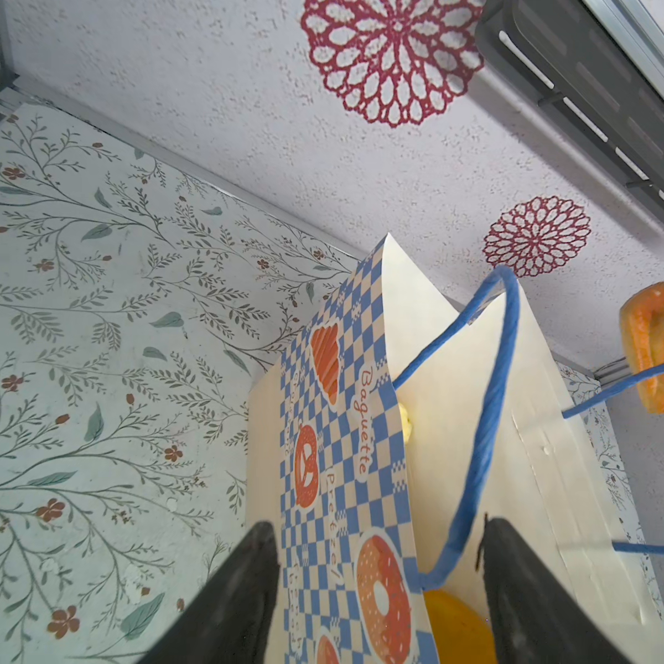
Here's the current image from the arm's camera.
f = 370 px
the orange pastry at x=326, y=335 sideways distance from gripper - left by 4 centimeters
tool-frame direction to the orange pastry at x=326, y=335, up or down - down
